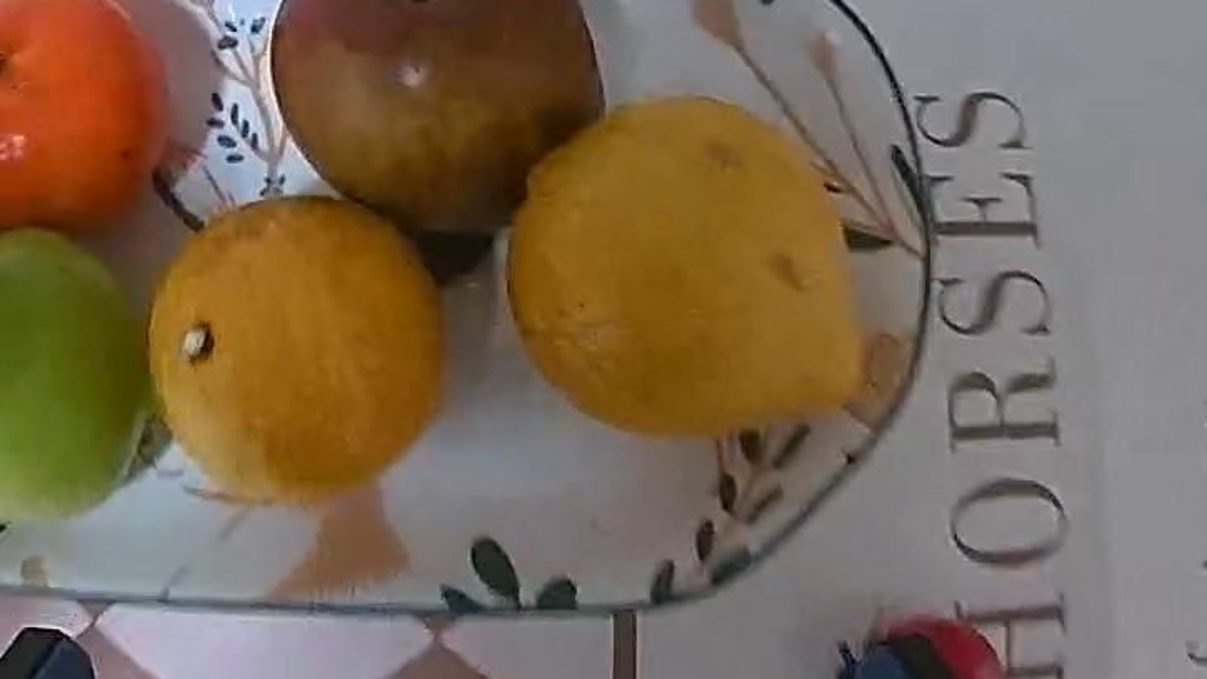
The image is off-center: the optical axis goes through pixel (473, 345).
how far is the round yellow citrus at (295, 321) from the camera along each axis (x right, y down, z forward)? give three numbers in inches.
Answer: (-1.1, -0.3, 6.7)
